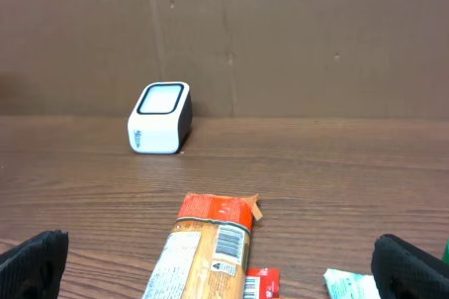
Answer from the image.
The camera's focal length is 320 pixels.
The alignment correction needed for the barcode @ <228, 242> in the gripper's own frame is 1cm right and 15cm down.
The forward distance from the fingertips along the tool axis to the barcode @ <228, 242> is 17cm.
